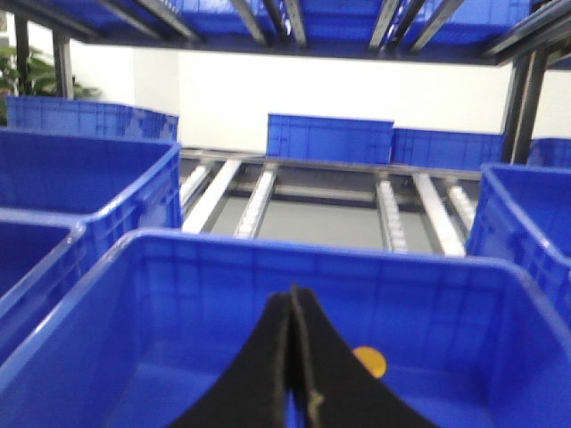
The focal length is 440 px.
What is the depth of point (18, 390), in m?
0.312
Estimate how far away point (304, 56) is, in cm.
202.2
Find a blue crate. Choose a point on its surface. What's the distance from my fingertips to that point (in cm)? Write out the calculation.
Where the fingertips would meet: at (293, 324), depth ≈ 11.7 cm
Blue crate: at (296, 137), depth ≈ 151.4 cm
Ahead = object depth − fingertip depth = 151.4 − 11.7 = 139.7 cm
Right of the fingertips ≈ 4.5 cm
Down from the fingertips ≈ -26.0 cm
Distance = √(ahead² + right² + down²) = √(139.7² + 4.5² + (-26.0)²) = 142.2 cm
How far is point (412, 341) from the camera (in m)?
0.513
